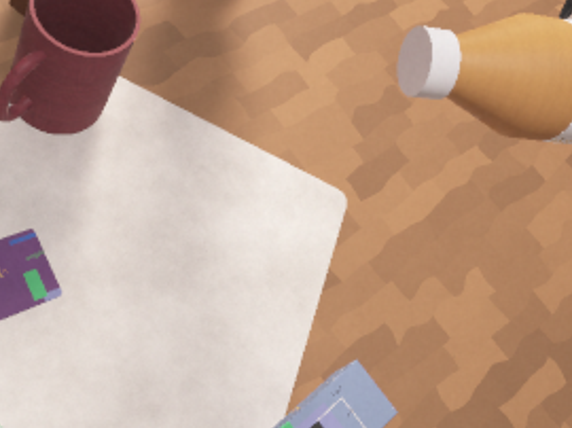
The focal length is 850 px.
The estimated depth of the mug at (64, 73) from the camera is 0.57 m.
The camera is separated from the spot at pixel (206, 401) by 0.61 m.
Comparing the spot at pixel (126, 85) with the spot at pixel (498, 147), the object at greater depth is the spot at pixel (498, 147).
The spot at pixel (486, 85) has a depth from the camera of 0.35 m.
From the spot at pixel (416, 409) to the mug at (64, 73) it is 0.37 m.
The Euclidean distance from the spot at pixel (498, 147) to the spot at pixel (185, 219) measures 0.34 m.
The spot at pixel (185, 219) sits 0.66 m from the camera.
